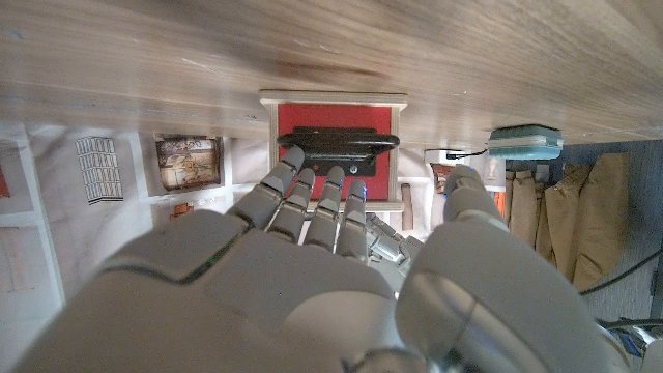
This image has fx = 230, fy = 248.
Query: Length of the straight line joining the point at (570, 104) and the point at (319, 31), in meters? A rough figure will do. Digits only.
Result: 0.30
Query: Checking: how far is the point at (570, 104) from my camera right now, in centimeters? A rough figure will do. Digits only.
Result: 25
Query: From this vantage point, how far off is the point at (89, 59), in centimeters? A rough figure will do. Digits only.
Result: 17
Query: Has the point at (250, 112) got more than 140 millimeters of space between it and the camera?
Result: Yes.
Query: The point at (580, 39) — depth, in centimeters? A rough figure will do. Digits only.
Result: 13
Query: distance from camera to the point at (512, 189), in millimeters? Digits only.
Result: 1495
